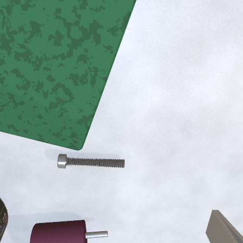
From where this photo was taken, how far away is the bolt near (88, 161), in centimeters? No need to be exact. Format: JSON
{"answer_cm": 13}
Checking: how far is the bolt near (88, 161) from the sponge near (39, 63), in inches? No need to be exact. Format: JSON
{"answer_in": 3}
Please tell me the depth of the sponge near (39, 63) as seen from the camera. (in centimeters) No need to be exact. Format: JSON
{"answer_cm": 8}
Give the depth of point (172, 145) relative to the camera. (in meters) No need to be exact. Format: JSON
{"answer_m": 0.14}
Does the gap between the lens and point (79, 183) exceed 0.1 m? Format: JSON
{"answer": true}
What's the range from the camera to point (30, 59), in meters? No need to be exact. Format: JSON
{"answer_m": 0.08}
